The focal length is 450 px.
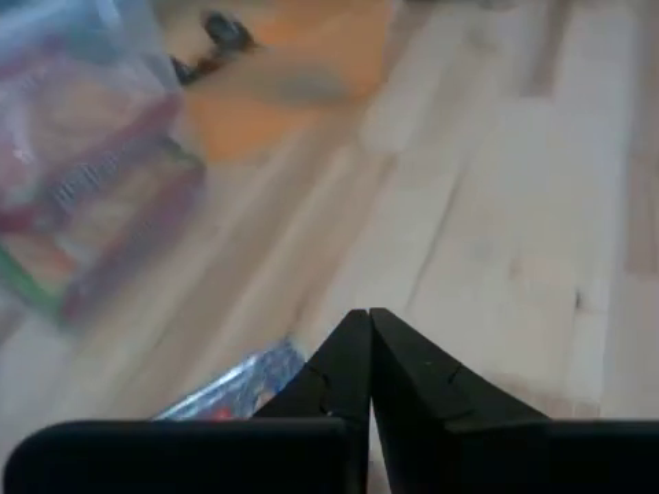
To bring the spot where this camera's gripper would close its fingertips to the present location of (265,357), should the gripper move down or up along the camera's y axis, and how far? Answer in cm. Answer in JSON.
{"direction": "down", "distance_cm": 3.6}

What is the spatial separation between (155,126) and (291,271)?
118 mm

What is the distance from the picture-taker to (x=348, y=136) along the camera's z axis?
343 mm

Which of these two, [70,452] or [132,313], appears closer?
[70,452]

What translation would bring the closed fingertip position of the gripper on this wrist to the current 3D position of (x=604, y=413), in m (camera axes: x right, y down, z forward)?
(0.101, 0.048, 0.068)

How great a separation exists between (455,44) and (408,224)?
0.779ft

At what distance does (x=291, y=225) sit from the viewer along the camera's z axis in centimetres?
28.7

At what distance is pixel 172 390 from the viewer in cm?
22.2

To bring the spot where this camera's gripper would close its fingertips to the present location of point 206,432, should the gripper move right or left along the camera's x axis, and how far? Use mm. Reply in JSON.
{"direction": "left", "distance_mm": 20}

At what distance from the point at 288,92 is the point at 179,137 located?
0.108 meters

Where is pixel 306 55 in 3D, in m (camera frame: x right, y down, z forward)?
(-0.017, -0.149, 0.345)

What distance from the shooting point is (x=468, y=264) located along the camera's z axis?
0.240 m

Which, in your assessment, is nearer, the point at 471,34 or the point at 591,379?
the point at 591,379

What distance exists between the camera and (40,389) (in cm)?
23.7

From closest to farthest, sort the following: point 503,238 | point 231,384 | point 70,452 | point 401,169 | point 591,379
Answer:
point 70,452 < point 591,379 < point 231,384 < point 503,238 < point 401,169

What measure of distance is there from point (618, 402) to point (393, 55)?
35.0 centimetres

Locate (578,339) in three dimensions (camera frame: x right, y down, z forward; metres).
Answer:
(0.114, 0.042, 0.200)

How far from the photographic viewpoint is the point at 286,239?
280mm

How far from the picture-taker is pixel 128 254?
27.6cm

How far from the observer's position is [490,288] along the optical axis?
227mm

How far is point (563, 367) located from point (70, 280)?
25.8cm

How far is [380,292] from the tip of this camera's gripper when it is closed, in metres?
0.130

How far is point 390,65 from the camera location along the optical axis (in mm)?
410

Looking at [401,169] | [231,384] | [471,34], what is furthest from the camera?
[471,34]

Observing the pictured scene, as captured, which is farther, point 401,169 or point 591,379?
point 401,169

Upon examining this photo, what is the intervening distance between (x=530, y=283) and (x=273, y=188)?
18.0 centimetres

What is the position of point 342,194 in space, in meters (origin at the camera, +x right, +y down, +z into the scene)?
(0.009, -0.035, 0.299)
